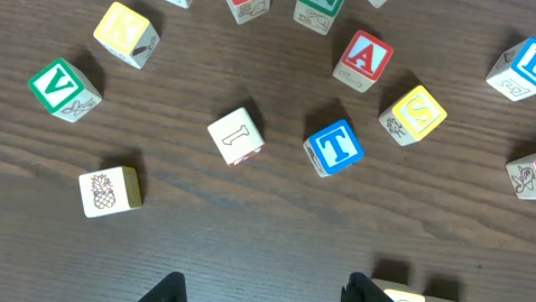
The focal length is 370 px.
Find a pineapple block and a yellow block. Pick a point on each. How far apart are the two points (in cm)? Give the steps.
Pineapple block: pixel (109, 185), depth ~ 24.7 cm
Yellow block: pixel (121, 28), depth ~ 25.6 cm
Difference in the image plane ~ 11.0 cm
Depth difference = 25.6 - 24.7 = 0.9 cm
Total distance = sqrt(difference in the image plane**2 + depth difference**2) = sqrt(11.0**2 + 0.9**2) = 11.0 cm
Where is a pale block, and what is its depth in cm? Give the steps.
Position in the image: (233, 131)
Edges: (225, 117), (248, 158)
Size in pixels = sqrt((248 - 225)**2 + (158 - 117)**2) = 47 px
Real size ~ 3.3 cm
Distance from the camera = focal length * real size / size in pixels = 370 * 3.3 / 47 = 26.0 cm
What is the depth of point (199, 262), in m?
0.28
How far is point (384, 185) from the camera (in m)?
0.28
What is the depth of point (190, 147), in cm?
28.1
